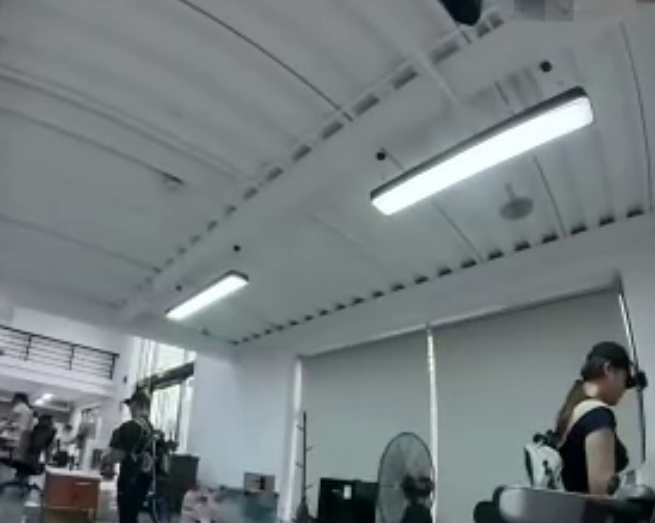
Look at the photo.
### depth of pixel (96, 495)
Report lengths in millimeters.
That's 2518 millimeters.

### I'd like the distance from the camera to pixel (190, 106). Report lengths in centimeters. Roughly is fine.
About 185 centimeters from the camera.

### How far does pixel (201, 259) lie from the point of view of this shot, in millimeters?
Maybe 2955 millimeters.

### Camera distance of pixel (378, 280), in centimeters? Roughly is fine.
About 359 centimeters.

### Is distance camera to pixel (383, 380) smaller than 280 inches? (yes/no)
yes

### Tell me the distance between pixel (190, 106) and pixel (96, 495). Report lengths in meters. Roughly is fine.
The distance is about 3.53 meters.

